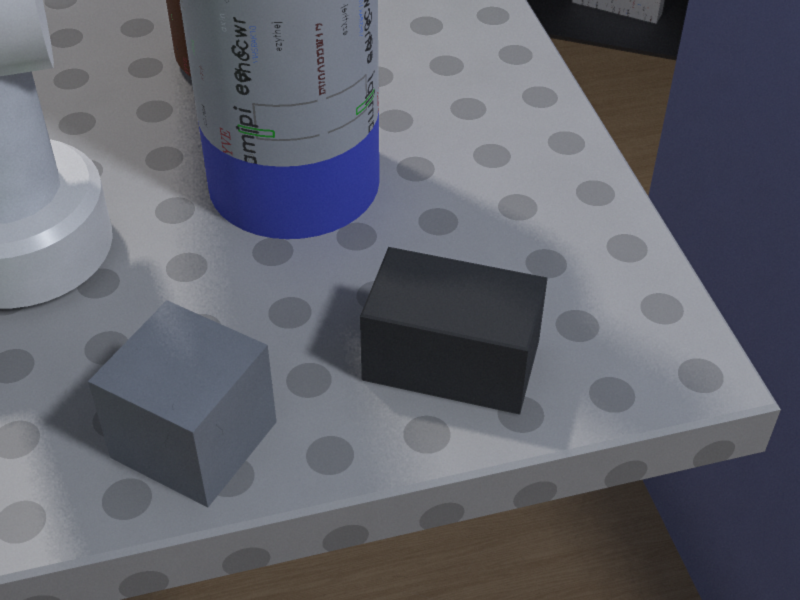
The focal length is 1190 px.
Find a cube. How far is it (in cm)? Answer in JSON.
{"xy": [185, 401], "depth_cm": 38.7}
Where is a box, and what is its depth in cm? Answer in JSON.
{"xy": [452, 329], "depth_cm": 41.7}
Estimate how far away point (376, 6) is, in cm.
45.8
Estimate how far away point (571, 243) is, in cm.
50.1
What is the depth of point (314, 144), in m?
0.47
